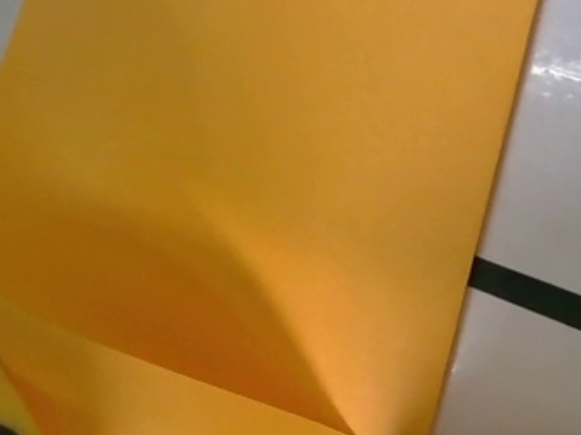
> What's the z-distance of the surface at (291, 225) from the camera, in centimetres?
9.8 centimetres
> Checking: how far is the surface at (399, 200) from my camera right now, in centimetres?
8.6 centimetres
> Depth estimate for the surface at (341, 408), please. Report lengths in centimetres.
9.8 centimetres
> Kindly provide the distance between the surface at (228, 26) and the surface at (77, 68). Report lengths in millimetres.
39 millimetres
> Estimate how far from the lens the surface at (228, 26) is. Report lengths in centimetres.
10.0 centimetres
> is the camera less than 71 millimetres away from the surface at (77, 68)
no
